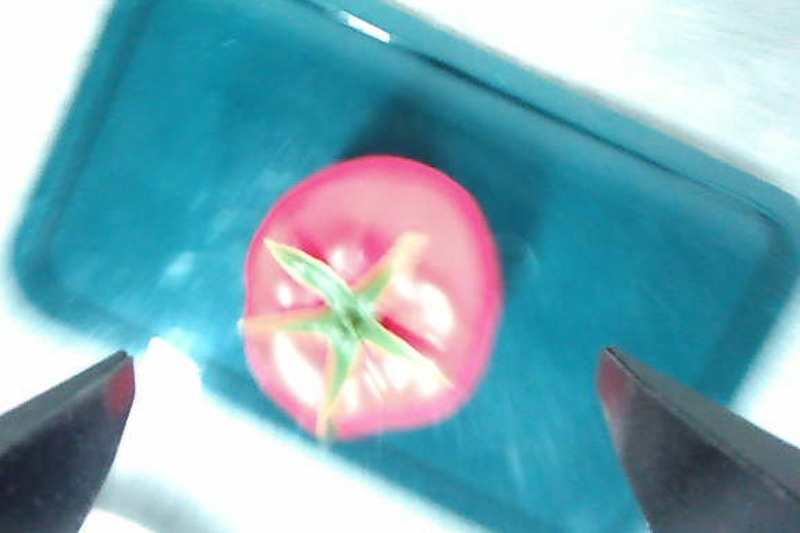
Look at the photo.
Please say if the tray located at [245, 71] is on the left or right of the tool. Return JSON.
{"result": "left"}
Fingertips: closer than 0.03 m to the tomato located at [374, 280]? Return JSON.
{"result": false}
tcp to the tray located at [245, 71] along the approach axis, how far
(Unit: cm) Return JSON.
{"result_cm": 13.5}
